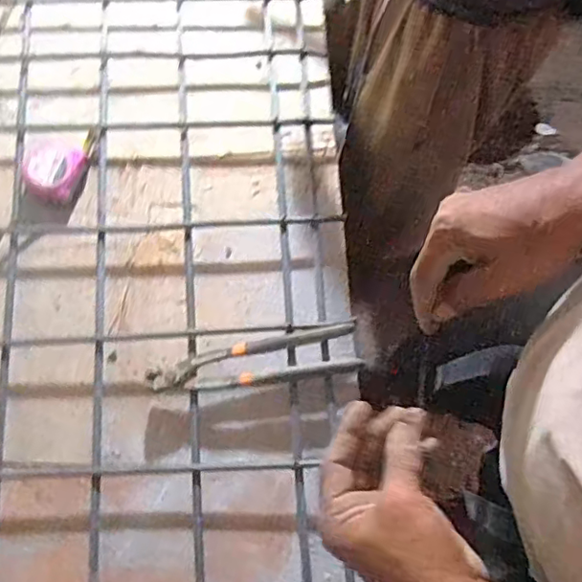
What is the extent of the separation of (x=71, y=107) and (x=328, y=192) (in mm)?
347

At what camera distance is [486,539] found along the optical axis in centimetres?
52.3

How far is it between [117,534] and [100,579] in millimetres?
45

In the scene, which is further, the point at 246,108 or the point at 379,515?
the point at 246,108

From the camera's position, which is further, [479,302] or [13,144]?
[13,144]

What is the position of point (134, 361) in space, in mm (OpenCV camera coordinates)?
(-175, 79, 656)

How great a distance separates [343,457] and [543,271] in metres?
0.188

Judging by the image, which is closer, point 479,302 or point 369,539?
point 369,539

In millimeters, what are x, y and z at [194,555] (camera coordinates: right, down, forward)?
(-95, 261, 579)

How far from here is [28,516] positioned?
2.019 ft

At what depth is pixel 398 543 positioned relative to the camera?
36.4 cm

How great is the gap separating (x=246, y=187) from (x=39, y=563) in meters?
0.468

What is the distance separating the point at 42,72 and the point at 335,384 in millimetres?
538

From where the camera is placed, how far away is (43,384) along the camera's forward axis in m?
0.648

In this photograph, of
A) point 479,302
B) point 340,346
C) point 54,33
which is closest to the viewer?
point 479,302

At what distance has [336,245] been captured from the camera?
690 mm

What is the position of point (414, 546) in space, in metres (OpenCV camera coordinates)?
(0.076, 0.158, 0.363)

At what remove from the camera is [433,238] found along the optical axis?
0.406 m

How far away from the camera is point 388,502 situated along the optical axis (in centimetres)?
37.8

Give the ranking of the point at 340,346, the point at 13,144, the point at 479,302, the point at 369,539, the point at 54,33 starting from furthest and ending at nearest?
the point at 54,33, the point at 13,144, the point at 340,346, the point at 479,302, the point at 369,539

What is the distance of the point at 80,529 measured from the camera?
1.967ft

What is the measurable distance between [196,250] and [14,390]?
254 millimetres

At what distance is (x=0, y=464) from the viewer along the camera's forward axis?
61.9 centimetres
